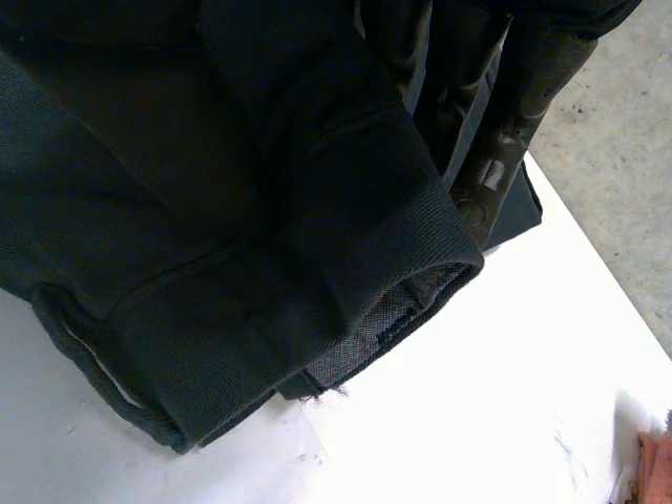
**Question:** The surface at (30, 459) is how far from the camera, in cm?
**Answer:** 10.3 cm

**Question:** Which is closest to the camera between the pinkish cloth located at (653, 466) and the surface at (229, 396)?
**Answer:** The surface at (229, 396)

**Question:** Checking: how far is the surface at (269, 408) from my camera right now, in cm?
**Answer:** 14.8 cm

